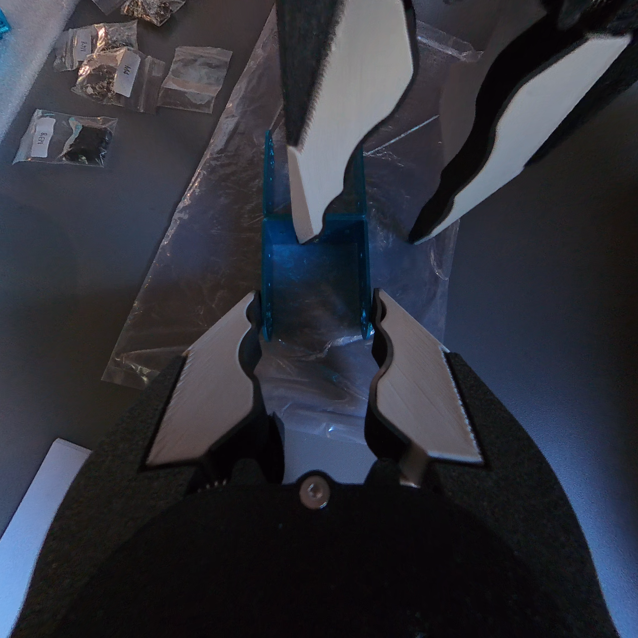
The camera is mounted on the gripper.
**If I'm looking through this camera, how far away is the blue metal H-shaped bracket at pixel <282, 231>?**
About 5.9 inches from the camera.

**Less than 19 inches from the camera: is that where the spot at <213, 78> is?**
yes

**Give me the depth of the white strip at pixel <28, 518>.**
About 5.1 inches.

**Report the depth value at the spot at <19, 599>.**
About 4.8 inches.

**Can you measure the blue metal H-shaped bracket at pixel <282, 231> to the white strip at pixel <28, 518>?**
approx 7.5 inches

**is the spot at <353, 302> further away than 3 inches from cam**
yes

